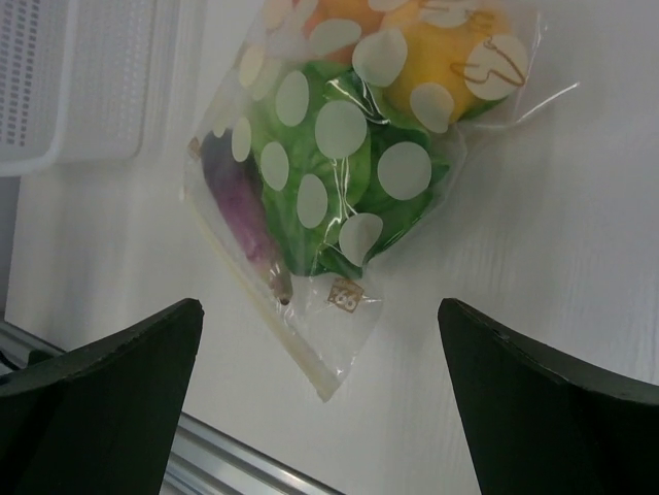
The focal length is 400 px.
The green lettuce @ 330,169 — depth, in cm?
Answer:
around 21.1 cm
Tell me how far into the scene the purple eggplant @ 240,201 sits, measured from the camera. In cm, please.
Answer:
around 29.1 cm
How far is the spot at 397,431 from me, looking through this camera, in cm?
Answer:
around 28.8 cm
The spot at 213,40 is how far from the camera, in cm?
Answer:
around 41.9 cm
